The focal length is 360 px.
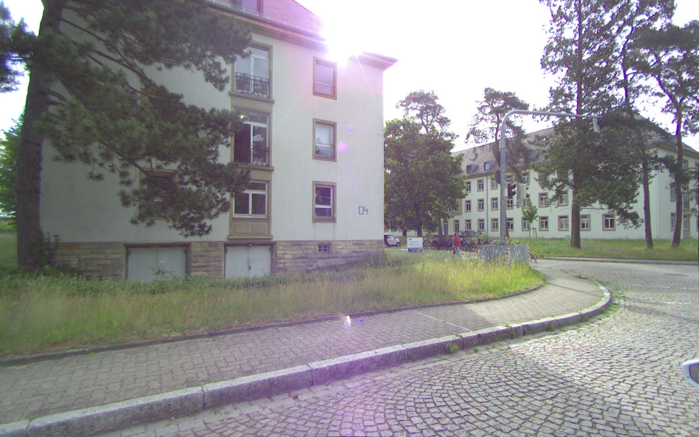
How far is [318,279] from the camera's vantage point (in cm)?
941

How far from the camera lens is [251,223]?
60.6ft

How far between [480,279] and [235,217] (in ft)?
42.6

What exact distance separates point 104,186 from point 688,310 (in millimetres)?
19339

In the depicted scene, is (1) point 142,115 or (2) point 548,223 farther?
(2) point 548,223

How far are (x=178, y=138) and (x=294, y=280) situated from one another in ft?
14.8

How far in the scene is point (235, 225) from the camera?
18051 mm

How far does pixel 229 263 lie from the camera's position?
1827cm

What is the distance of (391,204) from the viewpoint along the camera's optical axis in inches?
1357

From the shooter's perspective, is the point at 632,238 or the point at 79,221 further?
the point at 632,238

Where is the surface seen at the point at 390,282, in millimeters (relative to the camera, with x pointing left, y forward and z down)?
(-924, 8614, 1410)

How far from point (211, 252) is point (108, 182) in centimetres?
519

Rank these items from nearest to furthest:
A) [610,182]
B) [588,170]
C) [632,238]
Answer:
[610,182] → [588,170] → [632,238]

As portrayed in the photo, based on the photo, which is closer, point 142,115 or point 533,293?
point 142,115

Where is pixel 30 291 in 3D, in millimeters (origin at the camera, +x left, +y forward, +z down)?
(5590, 6236, 1174)

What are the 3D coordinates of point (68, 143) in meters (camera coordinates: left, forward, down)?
(5.36, 6.78, -1.41)

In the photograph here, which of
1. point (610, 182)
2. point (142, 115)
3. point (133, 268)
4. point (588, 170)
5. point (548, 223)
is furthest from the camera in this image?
point (548, 223)

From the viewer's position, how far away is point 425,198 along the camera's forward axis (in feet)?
115

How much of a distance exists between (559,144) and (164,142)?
1013 inches

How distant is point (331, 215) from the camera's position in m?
20.9

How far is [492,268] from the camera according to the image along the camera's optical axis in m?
10.7

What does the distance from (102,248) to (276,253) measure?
7.66m

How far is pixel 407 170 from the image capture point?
3406cm
